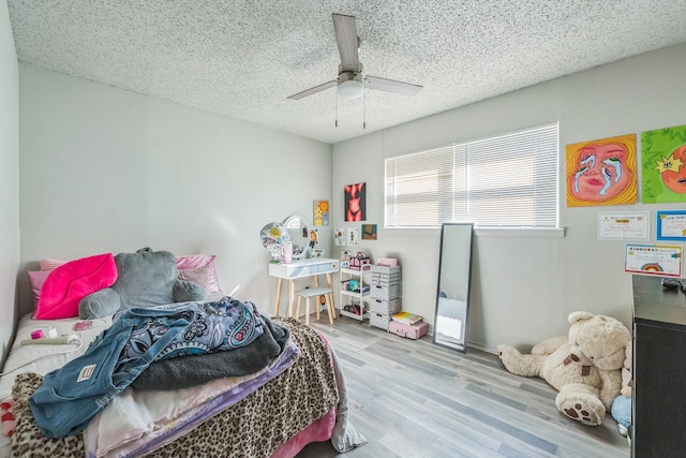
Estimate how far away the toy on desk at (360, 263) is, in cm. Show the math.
Opposite edges: (349, 263), (370, 263)
Physical size ≈ 27.4 cm
Size in the image = 370 − 349 = 21 px
Focal length ≈ 290 px
Depth = focal length × physical size / size in the image = 290 × 27.4 / 21 = 378.4 cm
